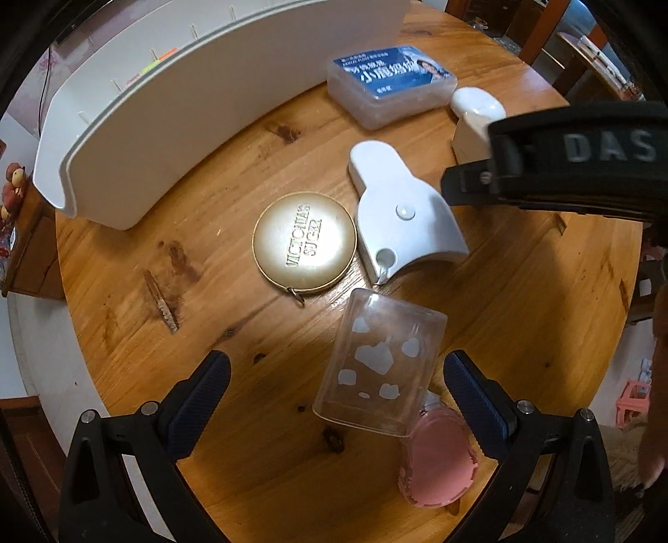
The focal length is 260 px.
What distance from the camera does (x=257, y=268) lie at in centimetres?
12.9

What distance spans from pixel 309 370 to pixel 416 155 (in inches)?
5.56

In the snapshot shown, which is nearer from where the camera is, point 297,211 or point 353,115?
point 297,211

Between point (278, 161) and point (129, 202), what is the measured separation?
0.339 ft

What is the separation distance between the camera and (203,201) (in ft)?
0.448

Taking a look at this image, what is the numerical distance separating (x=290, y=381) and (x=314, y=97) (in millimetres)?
188

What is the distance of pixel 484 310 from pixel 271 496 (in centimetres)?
16.1

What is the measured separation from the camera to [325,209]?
0.121 metres

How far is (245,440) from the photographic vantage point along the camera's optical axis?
0.111 m

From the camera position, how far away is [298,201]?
120 millimetres

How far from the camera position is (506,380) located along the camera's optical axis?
0.119m

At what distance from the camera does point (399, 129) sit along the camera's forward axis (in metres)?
0.149

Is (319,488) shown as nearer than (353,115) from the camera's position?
Yes

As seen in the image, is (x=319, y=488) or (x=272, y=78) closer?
(x=319, y=488)

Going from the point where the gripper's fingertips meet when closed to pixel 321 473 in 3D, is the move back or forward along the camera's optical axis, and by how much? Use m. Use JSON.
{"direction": "back", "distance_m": 0.022}

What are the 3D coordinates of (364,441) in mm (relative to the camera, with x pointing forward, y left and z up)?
(113, -15, -83)

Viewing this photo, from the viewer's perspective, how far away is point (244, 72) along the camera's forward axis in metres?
0.113

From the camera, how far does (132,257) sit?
0.129 metres

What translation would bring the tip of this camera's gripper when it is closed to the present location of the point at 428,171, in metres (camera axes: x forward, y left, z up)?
(0.012, -0.059, 0.103)

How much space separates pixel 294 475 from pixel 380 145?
18.7 cm

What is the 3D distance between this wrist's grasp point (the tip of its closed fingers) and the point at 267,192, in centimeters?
9.3

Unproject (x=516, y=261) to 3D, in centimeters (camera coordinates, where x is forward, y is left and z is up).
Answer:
(13.3, -11.4, 1.2)

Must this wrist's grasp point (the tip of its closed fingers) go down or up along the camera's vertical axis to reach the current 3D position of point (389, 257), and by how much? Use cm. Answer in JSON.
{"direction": "up", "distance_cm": 4.5}

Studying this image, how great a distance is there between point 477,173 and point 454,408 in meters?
0.115

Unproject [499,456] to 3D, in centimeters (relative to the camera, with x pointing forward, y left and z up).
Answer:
(5.2, -5.0, -5.4)
